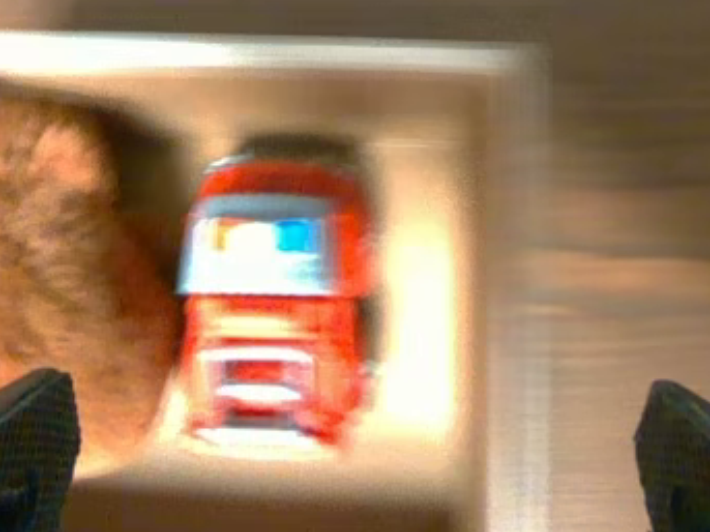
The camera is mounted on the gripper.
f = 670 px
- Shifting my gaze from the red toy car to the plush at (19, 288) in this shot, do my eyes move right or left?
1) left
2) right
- 1
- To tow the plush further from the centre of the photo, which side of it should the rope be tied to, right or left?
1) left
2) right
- 1
